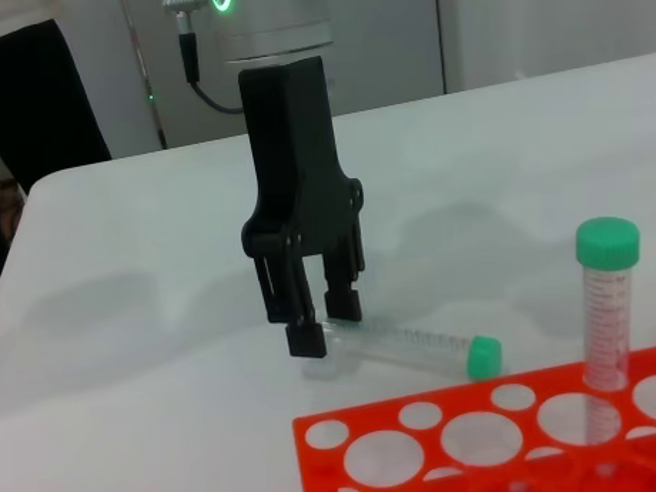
Operator: Find the distance between the point at <134, 116> and the camera. Measure in cm.
Robot: Maybe 182.4 centimetres.
Operator: Say the depth of the point at <362, 297>. Measure in cm.
Robot: 52.8 centimetres.
Operator: Between the point at <129, 3> and the point at <124, 407>, what's closest to the camera?
Robot: Going with the point at <124, 407>.
Operator: What's the as-the-crow-flies distance from the point at <134, 116> to the point at <52, 428> (cm)?
Robot: Looks like 144.1 centimetres.
Operator: I'd like the distance from the camera to the point at <290, 415>. Measure in cm.
Robot: Looks like 44.4 centimetres.
